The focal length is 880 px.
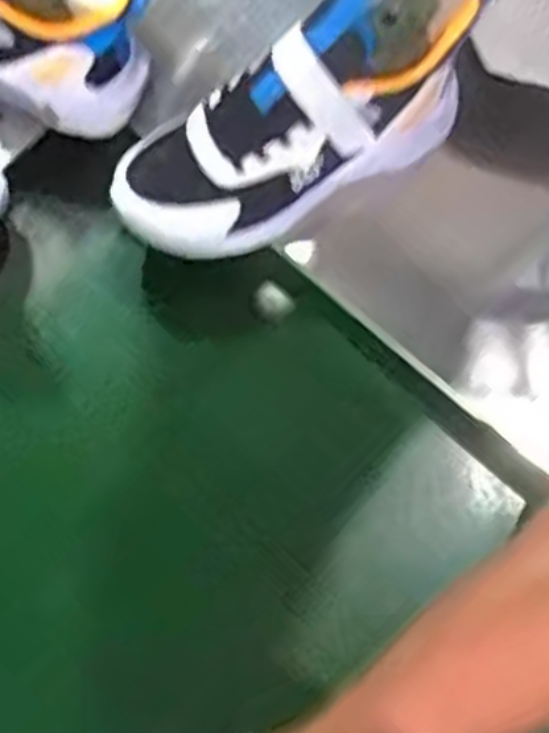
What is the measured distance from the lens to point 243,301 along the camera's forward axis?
2.378ft

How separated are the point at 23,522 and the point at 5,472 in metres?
0.044

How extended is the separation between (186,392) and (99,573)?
0.164 meters

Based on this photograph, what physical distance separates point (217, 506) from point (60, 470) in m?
0.131

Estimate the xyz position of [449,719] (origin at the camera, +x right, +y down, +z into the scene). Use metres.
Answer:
(0.072, 0.144, 0.351)

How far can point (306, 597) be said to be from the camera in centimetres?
68.2

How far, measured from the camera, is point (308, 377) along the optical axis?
2.405 ft

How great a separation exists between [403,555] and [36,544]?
0.292 metres

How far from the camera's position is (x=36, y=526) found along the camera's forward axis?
2.261ft

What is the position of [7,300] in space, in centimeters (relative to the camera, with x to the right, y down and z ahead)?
(-20.4, -4.9, 67.7)

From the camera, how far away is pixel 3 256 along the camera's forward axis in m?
0.688

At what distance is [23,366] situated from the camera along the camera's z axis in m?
0.670

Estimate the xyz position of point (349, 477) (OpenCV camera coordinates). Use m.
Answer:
(0.060, 0.090, 0.719)

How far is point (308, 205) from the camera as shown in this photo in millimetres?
673

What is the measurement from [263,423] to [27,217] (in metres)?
0.247

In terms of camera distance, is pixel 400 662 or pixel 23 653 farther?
pixel 23 653

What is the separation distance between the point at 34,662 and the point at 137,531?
135 mm

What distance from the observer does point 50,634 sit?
68.4 cm

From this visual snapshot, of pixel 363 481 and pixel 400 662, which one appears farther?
pixel 363 481

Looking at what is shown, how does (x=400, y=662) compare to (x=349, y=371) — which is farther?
(x=349, y=371)

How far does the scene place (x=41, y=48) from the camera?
661mm
